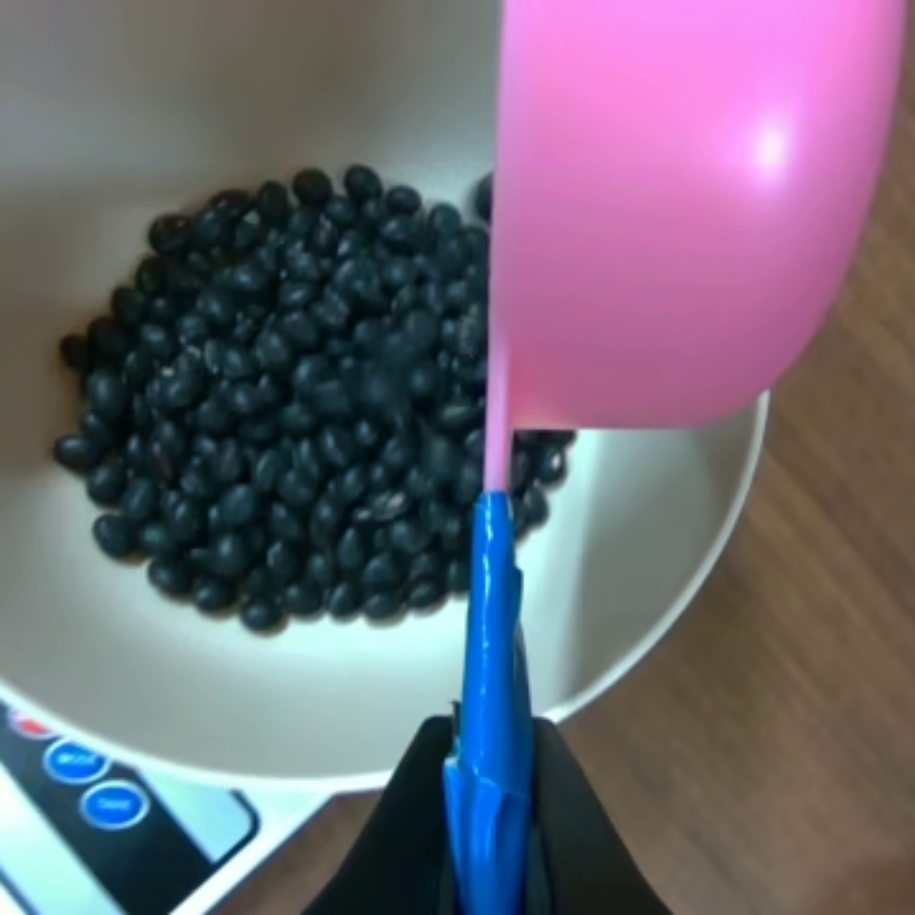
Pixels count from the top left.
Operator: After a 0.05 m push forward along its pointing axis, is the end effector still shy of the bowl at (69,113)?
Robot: Yep
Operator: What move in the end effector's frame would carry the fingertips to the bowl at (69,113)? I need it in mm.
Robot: Left by 87 mm, up by 65 mm, forward by 110 mm
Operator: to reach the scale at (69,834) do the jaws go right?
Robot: Nope
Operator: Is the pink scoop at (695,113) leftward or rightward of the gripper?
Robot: Right
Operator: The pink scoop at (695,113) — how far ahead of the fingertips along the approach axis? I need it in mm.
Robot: 17 mm
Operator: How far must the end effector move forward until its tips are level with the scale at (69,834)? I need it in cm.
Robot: 6.9 cm
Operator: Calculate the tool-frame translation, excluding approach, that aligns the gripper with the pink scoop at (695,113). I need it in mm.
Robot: Right by 20 mm, up by 68 mm
